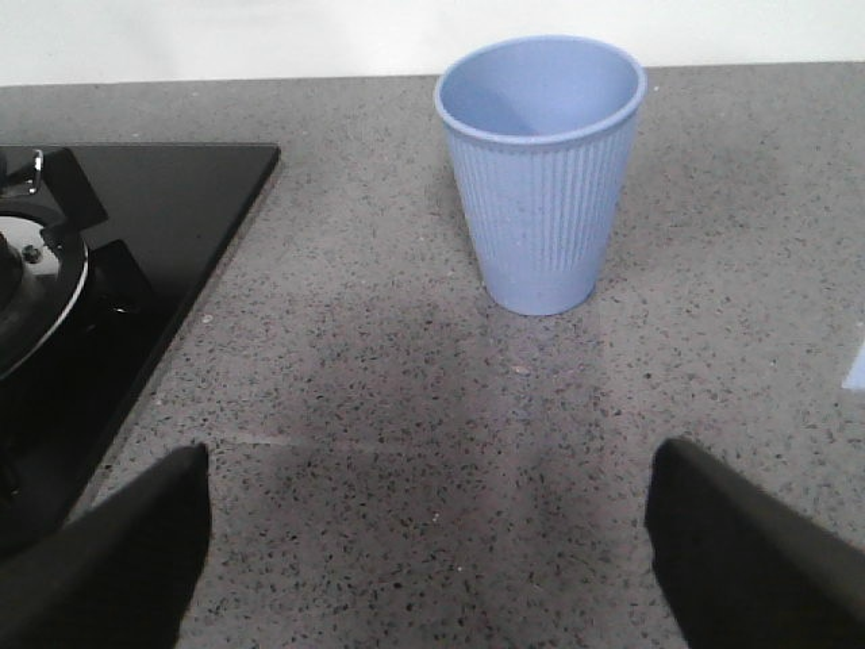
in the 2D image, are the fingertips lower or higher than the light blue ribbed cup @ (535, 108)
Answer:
lower
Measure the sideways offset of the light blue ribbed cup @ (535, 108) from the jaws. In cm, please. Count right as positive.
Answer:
4.8
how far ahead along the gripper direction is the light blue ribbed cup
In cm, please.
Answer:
21.8
